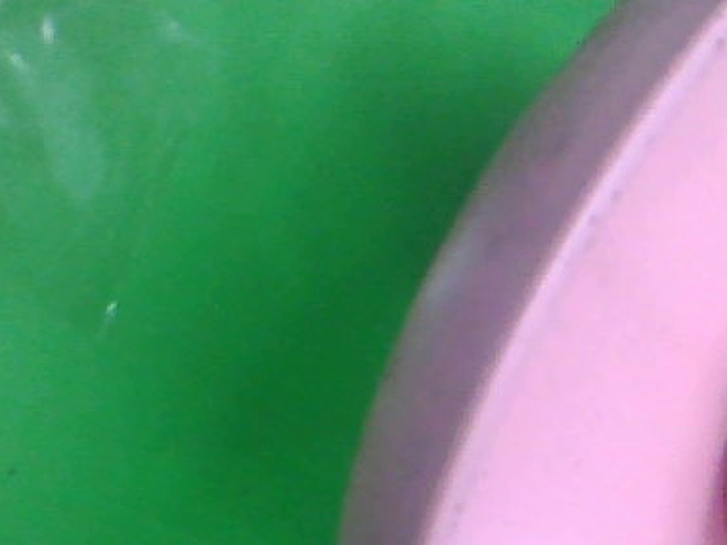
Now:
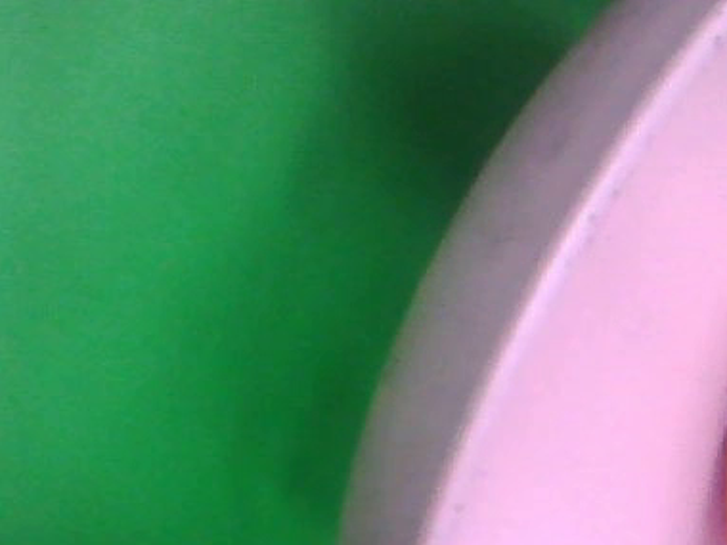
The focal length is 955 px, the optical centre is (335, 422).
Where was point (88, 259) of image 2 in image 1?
hidden
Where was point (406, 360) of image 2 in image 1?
moved
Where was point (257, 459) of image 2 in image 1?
hidden
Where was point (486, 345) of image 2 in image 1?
moved
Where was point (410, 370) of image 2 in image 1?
moved
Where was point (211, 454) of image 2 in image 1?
hidden
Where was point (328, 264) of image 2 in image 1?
hidden
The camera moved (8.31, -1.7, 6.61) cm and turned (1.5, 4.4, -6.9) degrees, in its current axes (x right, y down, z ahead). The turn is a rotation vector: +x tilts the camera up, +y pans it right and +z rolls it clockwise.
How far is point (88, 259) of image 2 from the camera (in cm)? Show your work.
In image 1: hidden, so can't triangulate
Depth by eye ≈ 17.4 cm
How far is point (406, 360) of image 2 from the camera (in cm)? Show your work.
In image 1: it moved, so can't triangulate
Depth by eye ≈ 9.7 cm
